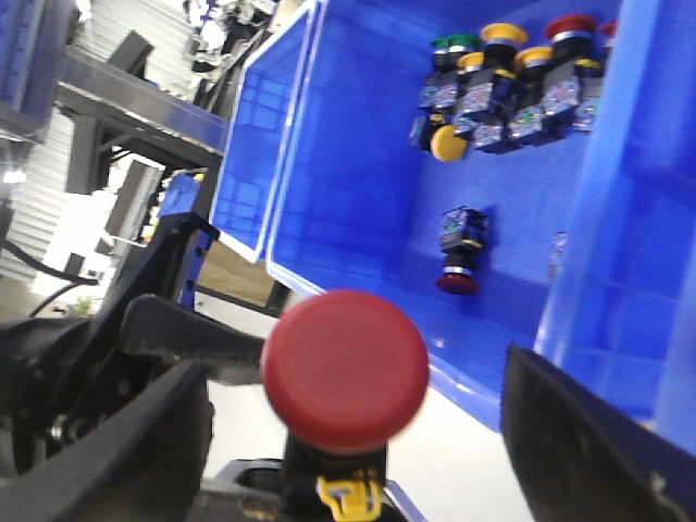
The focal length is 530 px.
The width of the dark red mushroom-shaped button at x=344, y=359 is 4 centimeters.
